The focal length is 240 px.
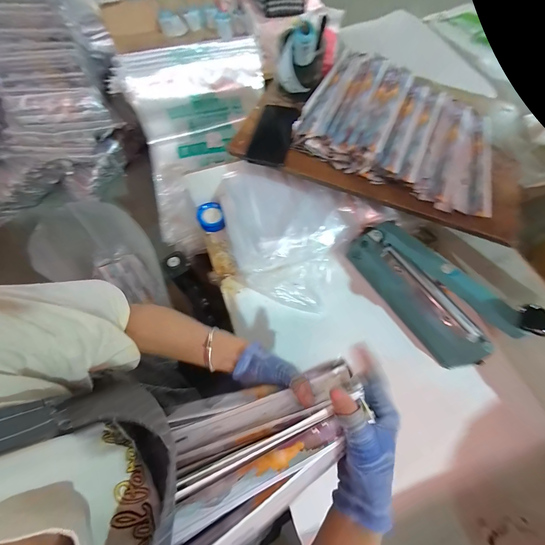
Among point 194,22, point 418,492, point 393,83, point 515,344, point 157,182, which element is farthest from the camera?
point 194,22

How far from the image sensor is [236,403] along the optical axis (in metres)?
0.298

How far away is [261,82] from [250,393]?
106.3 centimetres

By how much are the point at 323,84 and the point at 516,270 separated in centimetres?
52.6

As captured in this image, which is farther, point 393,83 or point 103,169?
point 103,169

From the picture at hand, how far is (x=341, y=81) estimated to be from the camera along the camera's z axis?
0.529 meters

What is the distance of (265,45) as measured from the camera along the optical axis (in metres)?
0.859

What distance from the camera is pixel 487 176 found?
476 mm

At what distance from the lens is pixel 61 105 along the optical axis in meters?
0.879

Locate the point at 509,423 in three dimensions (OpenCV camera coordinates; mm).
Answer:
(454, 288, 466)

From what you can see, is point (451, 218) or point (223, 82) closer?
point (451, 218)

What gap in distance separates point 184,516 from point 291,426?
0.420ft

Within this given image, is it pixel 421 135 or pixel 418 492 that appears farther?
pixel 421 135

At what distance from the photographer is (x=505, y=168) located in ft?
1.620

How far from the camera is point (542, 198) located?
1288mm

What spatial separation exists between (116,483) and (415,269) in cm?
51.6

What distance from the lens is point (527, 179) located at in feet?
3.740

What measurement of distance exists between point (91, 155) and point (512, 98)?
6.543ft

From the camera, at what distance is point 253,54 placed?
2.785 feet

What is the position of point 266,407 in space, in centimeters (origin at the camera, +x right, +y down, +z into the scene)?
(-0.6, 15.2, 27.4)

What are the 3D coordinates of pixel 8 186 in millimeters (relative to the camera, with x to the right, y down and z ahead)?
(-1141, -372, 1054)

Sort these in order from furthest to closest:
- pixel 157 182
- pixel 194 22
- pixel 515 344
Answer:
pixel 194 22, pixel 157 182, pixel 515 344

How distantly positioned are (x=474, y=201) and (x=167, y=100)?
0.930 metres
